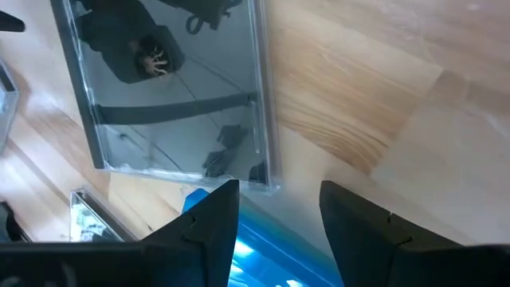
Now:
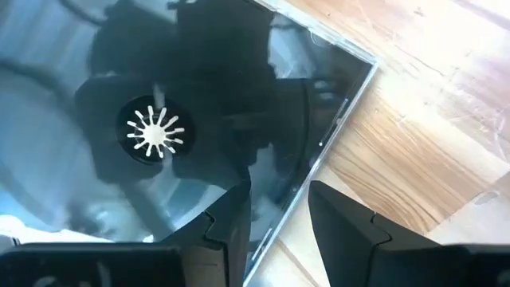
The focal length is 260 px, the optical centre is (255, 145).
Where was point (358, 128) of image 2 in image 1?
[292, 73]
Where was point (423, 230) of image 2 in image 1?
[375, 157]
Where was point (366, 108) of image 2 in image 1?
[291, 50]
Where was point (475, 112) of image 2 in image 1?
[395, 21]
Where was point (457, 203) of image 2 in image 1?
[398, 121]
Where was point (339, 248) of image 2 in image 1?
on the gripper
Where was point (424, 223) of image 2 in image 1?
[374, 150]
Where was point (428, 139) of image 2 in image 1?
[357, 63]
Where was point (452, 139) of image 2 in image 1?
[380, 57]
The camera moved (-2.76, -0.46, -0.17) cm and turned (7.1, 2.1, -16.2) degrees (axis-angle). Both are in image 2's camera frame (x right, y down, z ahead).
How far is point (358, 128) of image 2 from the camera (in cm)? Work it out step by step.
Match in image 1: (292, 73)
Lens distortion: small
Corrected for the turn = (292, 73) rotated by (-7.1, -2.1, 16.2) degrees = (295, 118)
Disparity in x = 295 − 358 = -63 px
Pixels from centre = 295 − 255 = 40 px
Depth = (focal length × move right − pixels from centre × move ahead) / disparity = (260 × (-2.76) − 40 × (-0.17)) / (-63) = (-717.6 − (-6.8)) / (-63) = -710.8 / (-63) = 11.3 cm
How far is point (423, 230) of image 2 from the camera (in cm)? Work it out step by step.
Match in image 1: (375, 157)
Lens distortion: small
Corrected for the turn = (375, 157) rotated by (-7.1, -2.1, 16.2) degrees = (353, 221)
Disparity in x = 353 − 423 = -70 px
Pixels from centre = 353 − 255 = 98 px
Depth = (focal length × move right − pixels from centre × move ahead) / disparity = (260 × (-2.76) − 98 × (-0.17)) / (-70) = (-717.6 − (-16.66)) / (-70) = -700.94 / (-70) = 10.0 cm
